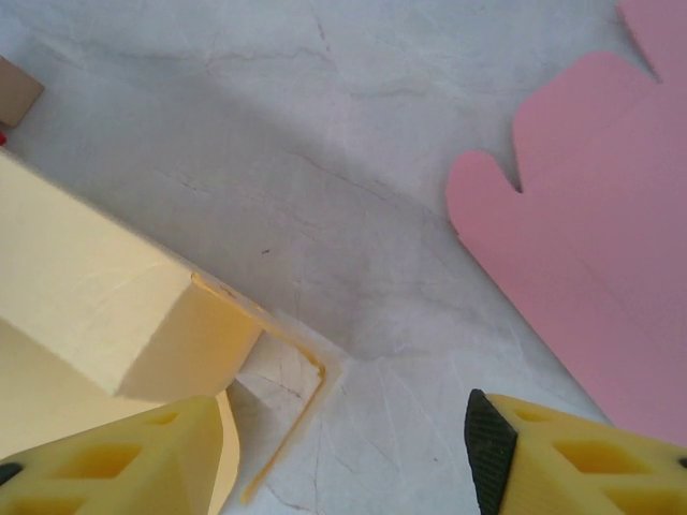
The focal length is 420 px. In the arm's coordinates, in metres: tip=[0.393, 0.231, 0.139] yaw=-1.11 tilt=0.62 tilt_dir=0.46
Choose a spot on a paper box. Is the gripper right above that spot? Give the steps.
Paper box: pixel (97, 300)
Going straight down, the gripper lands at: (345, 368)
Error right in the image ~ -0.068 m
Error up in the image ~ 0.028 m
Image right, in the arm's axes = (cos(yaw), sin(yaw)) = (cos(-1.11), sin(-1.11)) = (0.445, -0.896)
Image up, in the arm's axes = (-sin(yaw), cos(yaw)) = (0.896, 0.445)
Move = error right * image right + error up * image up = -0.068 * (0.445, -0.896) + 0.028 * (0.896, 0.445) = (-0.005, 0.073) m
Goal = tip + move = (0.393, 0.231) + (-0.005, 0.073) = (0.388, 0.304) m
Distance to move = sqrt((-0.005)**2 + 0.073**2) = 0.073 m
Lined up (within 0.02 m)? 0.073 >= 0.02, so no
